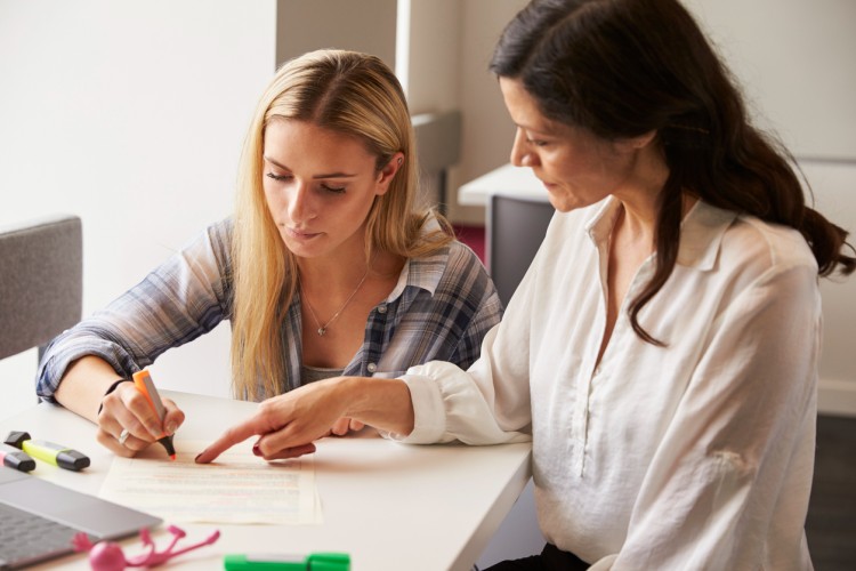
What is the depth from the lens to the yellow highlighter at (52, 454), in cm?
127.8
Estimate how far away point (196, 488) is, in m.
1.221
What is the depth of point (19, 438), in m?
1.308
